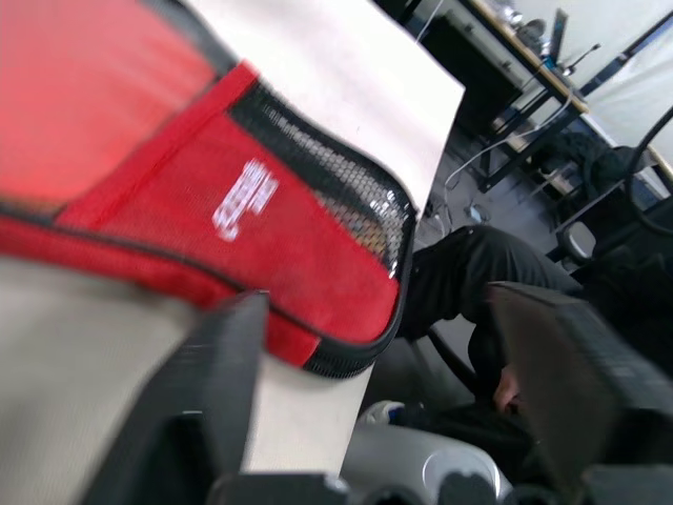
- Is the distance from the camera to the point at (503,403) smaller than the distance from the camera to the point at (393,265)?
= no
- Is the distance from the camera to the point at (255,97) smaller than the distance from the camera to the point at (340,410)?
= no
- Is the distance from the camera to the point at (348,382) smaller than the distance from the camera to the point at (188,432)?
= no
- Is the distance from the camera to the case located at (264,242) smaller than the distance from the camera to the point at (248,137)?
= yes
